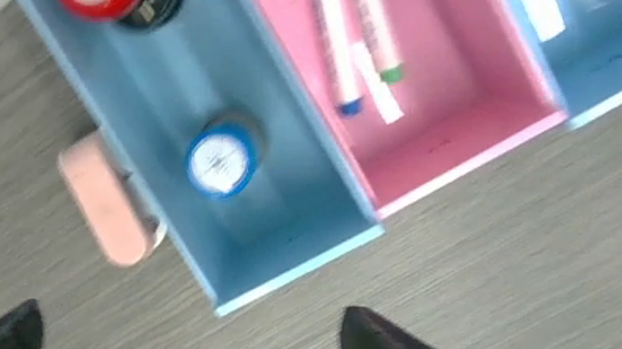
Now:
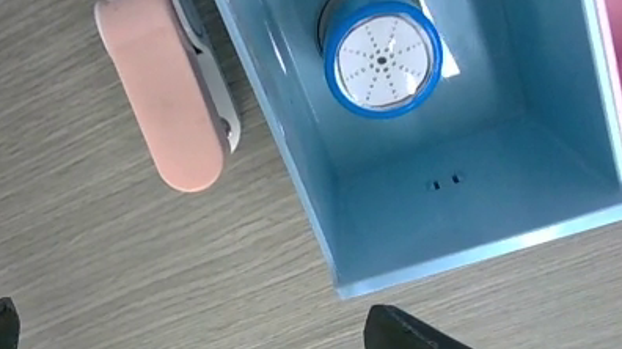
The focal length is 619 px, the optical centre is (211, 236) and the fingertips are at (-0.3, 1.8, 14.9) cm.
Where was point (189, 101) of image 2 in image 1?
[120, 206]
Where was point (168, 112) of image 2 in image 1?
[108, 215]
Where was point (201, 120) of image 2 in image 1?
[130, 218]
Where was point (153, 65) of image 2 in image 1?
[95, 186]
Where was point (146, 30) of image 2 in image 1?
[90, 165]
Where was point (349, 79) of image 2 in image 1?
[203, 175]
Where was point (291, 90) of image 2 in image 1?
[184, 190]
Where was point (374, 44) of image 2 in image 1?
[212, 153]
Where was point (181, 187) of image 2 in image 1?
[123, 262]
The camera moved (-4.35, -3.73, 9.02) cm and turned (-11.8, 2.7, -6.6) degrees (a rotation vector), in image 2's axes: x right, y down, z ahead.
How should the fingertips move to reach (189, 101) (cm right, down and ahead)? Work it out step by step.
Match in image 1: (120, 206)
Lens distortion: small
Corrected for the turn = (120, 206) rotated by (11.8, -2.7, 6.6) degrees = (98, 62)
Parallax in x = 98 - 189 = -91 px
Pixels from centre = 98 - 211 = -113 px
Depth = (focal length * move right - pixels from centre * move ahead) / parallax = (619 * (-4.35) - (-113) * 9.02) / (-91) = (-2692.65 - (-1019.26)) / (-91) = -1673.39 / (-91) = 18.4 cm
Right of the camera = (x - centre x) * depth / focal length = (189 - 211) * 18.4 / 619 = -0.7 cm
Down from the camera = (y - centre y) * depth / focal length = (101 - 236) * 18.4 / 619 = -4.0 cm
From the fingertips = (right, down, depth) - fingertips = (-0.7, -4.0, 18.4) - (-0.3, 1.8, 14.9) = (-0.4, -5.8, 3.5) cm
Is that point where the fingertips would close? no
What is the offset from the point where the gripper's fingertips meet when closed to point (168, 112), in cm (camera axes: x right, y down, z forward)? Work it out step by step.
Match in image 1: (108, 215)
Lens distortion: small
Corrected for the turn = (108, 215) rotated by (11.8, -2.7, 6.6) degrees = (85, 70)
Parallax in x = 85 - 168 = -83 px
Pixels from centre = 85 - 211 = -126 px
Depth = (focal length * move right - pixels from centre * move ahead) / parallax = (619 * (-4.35) - (-126) * 9.02) / (-83) = (-2692.65 - (-1136.52)) / (-83) = -1556.13 / (-83) = 18.7 cm
Right of the camera = (x - centre x) * depth / focal length = (168 - 211) * 18.7 / 619 = -1.3 cm
Down from the camera = (y - centre y) * depth / focal length = (112 - 236) * 18.7 / 619 = -3.7 cm
From the fingertips = (right, down, depth) - fingertips = (-1.3, -3.7, 18.7) - (-0.3, 1.8, 14.9) = (-1.0, -5.5, 3.8) cm
Is that point where the fingertips would close? no
